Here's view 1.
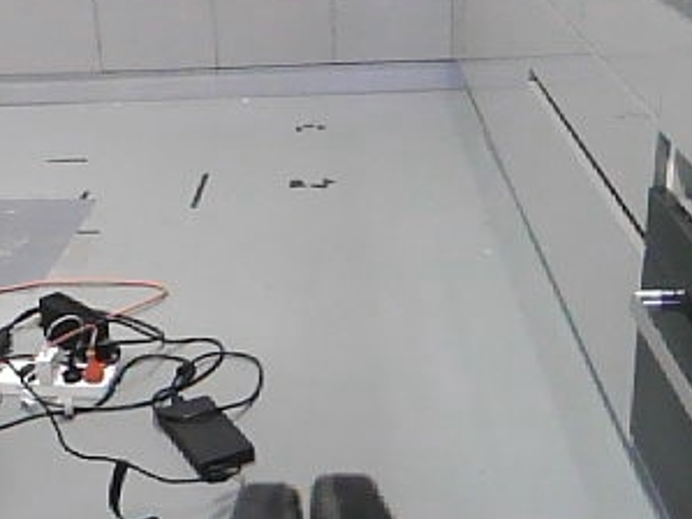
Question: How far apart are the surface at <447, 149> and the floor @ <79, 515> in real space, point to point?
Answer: 1.87 m.

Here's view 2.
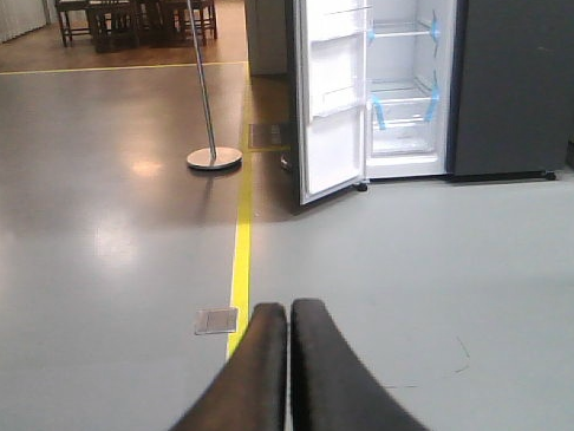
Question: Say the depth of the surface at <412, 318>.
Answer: 1.63 m.

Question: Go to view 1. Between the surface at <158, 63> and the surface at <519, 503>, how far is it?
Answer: 2.53 m.

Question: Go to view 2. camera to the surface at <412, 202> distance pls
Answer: 2.29 m.

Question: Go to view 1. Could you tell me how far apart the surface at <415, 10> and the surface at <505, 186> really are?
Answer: 1.04 m.

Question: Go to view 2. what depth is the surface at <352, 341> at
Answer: 1.55 m.

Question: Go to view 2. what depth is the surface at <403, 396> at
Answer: 1.37 m.

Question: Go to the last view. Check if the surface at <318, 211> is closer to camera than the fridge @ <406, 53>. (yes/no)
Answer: Yes.

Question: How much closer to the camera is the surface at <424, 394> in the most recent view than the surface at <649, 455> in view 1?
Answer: 0.23 m.

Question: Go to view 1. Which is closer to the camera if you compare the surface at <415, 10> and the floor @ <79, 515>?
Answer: The floor @ <79, 515>.

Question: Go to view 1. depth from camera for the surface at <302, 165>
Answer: 3.21 m.

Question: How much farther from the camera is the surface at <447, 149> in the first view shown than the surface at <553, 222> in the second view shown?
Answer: 1.21 m.

